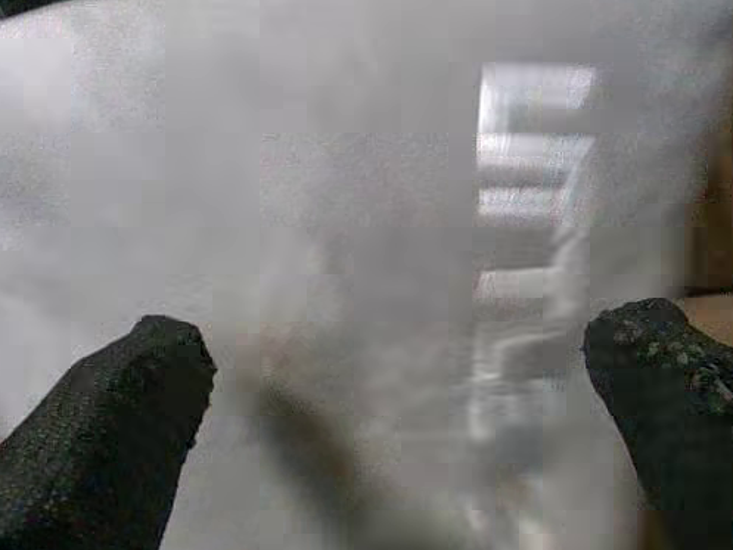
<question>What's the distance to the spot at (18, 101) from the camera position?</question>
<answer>approximately 115 mm</answer>
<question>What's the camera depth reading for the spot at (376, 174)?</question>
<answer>approximately 121 mm</answer>
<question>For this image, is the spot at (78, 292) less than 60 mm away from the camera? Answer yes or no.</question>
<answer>no</answer>
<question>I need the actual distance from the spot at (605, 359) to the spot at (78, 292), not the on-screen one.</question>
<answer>approximately 102 mm</answer>
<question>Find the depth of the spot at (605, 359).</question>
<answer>approximately 92 mm</answer>
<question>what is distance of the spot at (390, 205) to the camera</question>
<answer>approximately 124 mm</answer>
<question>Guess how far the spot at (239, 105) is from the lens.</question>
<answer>approximately 119 mm</answer>
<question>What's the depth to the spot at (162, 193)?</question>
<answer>approximately 119 mm</answer>
